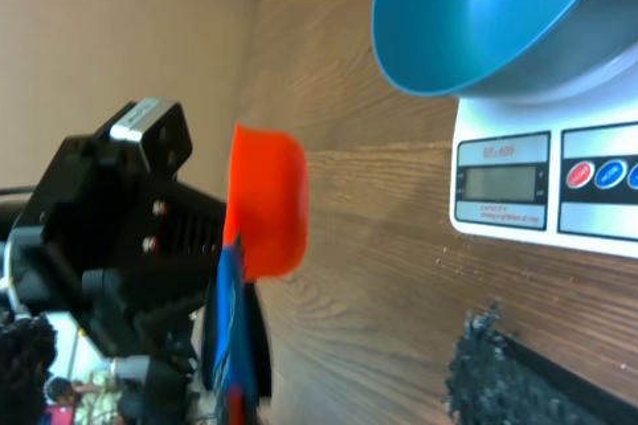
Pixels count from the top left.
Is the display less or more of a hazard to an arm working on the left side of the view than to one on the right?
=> less
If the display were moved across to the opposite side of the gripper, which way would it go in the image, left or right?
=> left
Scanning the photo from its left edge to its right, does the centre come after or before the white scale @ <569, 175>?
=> before
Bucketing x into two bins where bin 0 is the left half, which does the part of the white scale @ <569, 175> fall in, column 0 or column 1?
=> column 1
